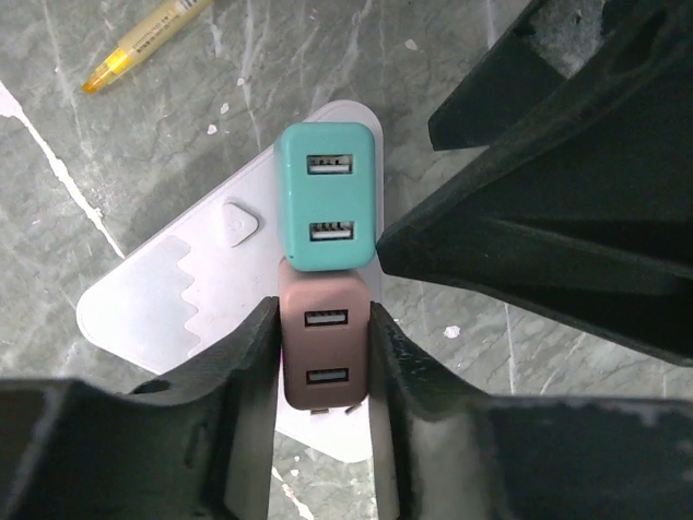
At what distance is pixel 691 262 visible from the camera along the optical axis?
0.079 metres

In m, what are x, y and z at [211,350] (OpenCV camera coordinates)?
(-0.031, 0.021, 0.098)

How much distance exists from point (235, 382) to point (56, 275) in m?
0.169

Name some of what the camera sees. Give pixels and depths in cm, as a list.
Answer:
- pink plug (322, 346): 12.3 cm
- yellow marker (145, 35): 17.1 cm
- teal plug (328, 199): 11.5 cm

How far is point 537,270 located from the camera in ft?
0.332

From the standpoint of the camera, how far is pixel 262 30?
180mm

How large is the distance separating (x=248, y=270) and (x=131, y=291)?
0.139 feet

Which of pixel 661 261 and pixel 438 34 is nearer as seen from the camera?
pixel 661 261

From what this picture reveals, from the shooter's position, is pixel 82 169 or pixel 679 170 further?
pixel 82 169

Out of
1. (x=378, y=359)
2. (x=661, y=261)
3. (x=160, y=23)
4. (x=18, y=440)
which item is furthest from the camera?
(x=160, y=23)

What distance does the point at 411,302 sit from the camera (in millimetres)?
204

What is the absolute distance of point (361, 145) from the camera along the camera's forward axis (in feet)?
0.374

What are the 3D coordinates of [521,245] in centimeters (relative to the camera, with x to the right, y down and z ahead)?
(4.0, -0.3, 9.7)

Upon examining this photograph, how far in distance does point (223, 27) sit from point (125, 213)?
9.3 cm

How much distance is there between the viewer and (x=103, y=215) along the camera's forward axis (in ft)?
0.644

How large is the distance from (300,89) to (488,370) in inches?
6.28

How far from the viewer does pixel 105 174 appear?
192 mm

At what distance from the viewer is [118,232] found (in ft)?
0.649
